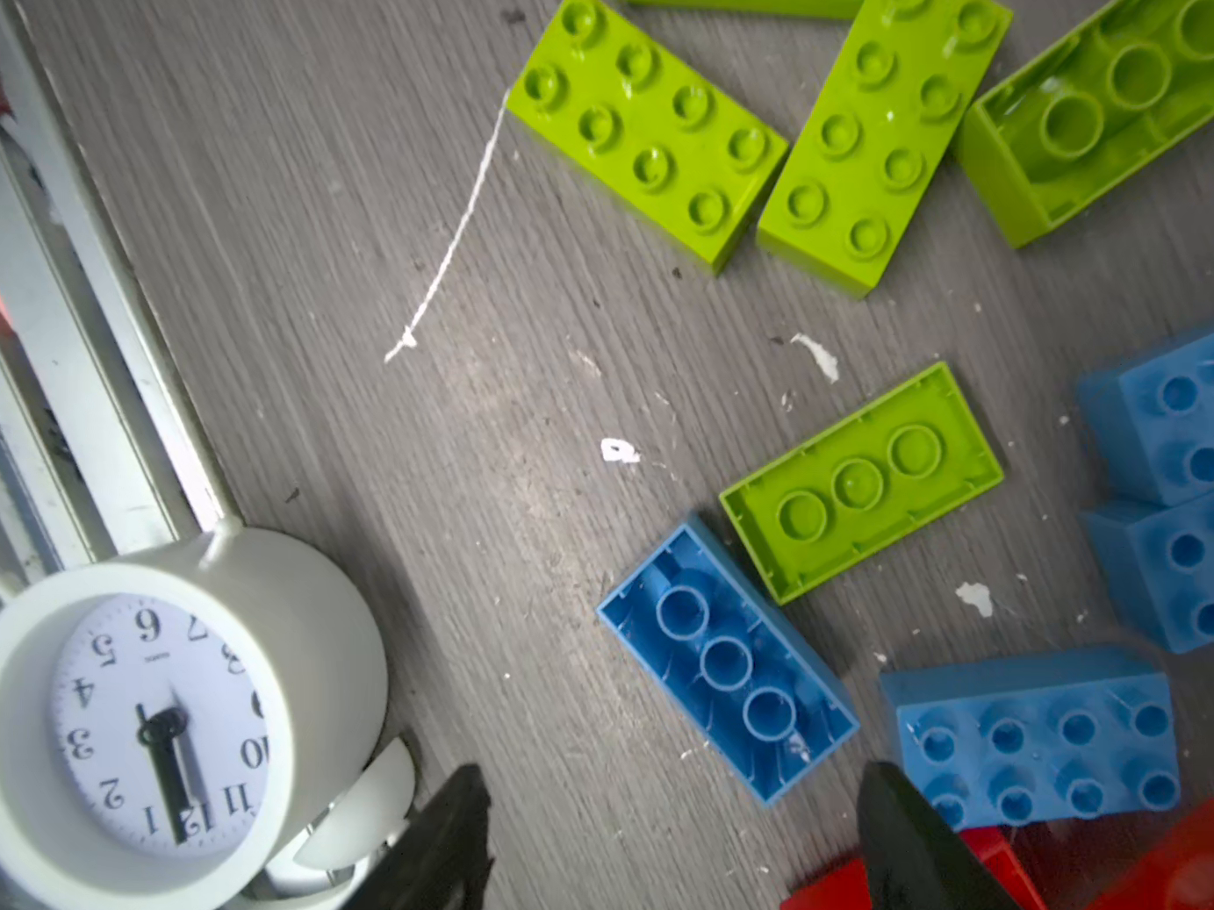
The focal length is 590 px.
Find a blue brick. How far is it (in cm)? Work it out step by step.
Position in the image: (712, 639)
Opposite edges: (645, 561), (818, 761)
Span in the image = √((818 - 645)² + (761 - 561)²) = 264 px
Actual span ≈ 6.4 cm
Distance from the camera = focal length · actual span / span in the image = 590 · 6.4 / 264 = 14.3 cm
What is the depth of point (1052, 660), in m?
0.15
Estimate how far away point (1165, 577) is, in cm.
13.7
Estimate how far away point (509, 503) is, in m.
0.17
